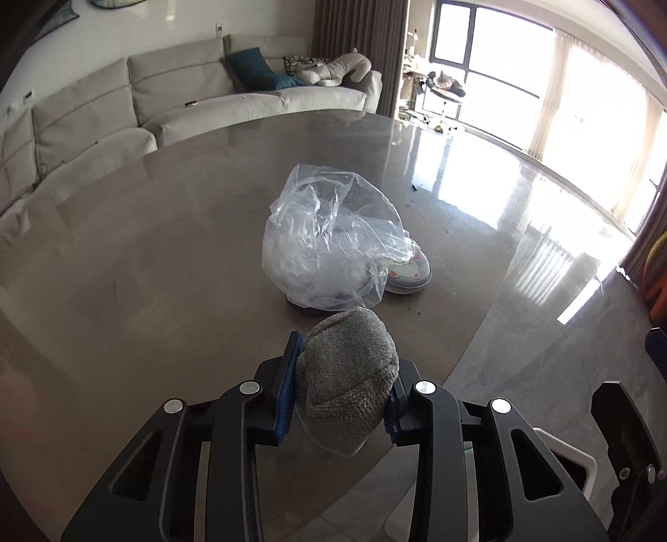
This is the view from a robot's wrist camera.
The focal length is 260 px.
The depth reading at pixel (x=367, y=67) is 57 inches.
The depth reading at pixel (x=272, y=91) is 48 inches.
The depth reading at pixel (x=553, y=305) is 28 inches.
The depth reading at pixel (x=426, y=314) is 7 inches.
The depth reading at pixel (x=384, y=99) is 69 inches.
